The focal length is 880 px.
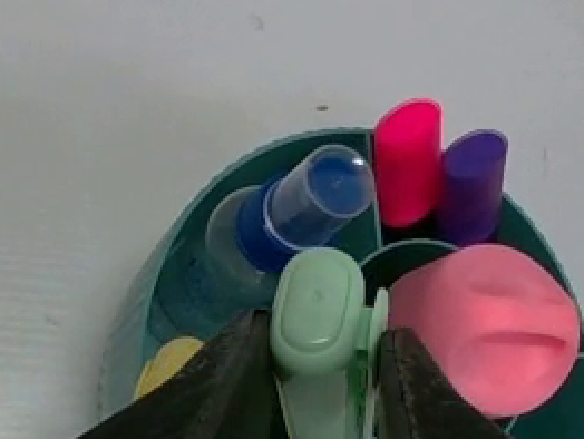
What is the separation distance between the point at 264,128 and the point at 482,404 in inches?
7.91

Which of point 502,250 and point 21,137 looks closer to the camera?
point 502,250

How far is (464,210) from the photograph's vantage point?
0.267 metres

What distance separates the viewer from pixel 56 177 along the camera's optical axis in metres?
0.334

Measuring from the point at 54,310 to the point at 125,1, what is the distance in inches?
5.23

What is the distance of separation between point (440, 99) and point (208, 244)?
0.213 m

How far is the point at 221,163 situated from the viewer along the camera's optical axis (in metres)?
0.359

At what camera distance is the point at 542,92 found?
1.429 feet

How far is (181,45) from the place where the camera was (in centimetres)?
37.0

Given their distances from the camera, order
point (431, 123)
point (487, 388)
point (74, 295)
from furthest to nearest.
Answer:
1. point (74, 295)
2. point (431, 123)
3. point (487, 388)

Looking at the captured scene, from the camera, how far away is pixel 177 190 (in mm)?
348

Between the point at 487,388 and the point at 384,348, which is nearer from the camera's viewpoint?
the point at 384,348

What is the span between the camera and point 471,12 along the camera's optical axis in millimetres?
435

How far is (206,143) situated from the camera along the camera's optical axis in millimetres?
360

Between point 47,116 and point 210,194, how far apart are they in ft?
0.393

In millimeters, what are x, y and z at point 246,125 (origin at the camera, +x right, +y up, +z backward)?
(-19, 39, -369)

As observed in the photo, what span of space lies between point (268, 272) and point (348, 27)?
0.214 metres

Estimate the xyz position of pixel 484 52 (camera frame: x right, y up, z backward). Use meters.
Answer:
(0.095, 0.083, -0.429)

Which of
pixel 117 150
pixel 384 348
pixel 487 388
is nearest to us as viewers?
pixel 384 348

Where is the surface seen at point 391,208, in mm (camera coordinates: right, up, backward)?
(31, 3, -268)

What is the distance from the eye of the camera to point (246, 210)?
8.49 inches

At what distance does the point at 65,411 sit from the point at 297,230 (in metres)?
0.148
